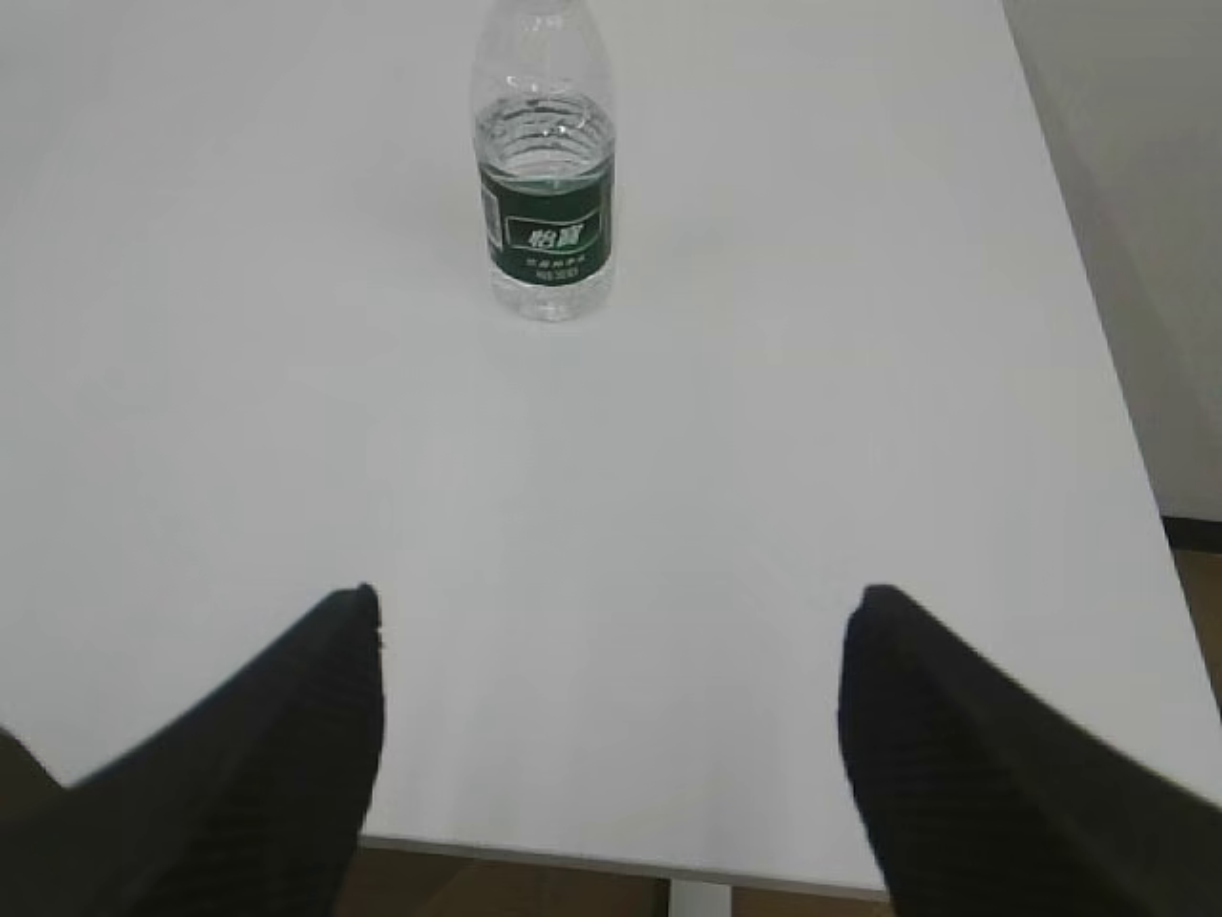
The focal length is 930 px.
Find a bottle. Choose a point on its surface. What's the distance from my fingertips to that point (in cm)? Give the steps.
Where the fingertips would meet: at (606, 620), depth: about 12.1 cm
Bottle: at (541, 85), depth: about 37.6 cm
Forward = object depth - fingertip depth = 37.6 - 12.1 = 25.5 cm
Right of the fingertips: about -2.8 cm
Down from the fingertips: about -16.1 cm
Straight-line distance = sqrt(forward^2 + right^2 + down^2) = sqrt(25.5^2 + (-2.8)^2 + (-16.1)^2) = 30.3 cm
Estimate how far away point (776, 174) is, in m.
0.534
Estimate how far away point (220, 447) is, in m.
0.408
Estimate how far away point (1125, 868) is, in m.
0.062
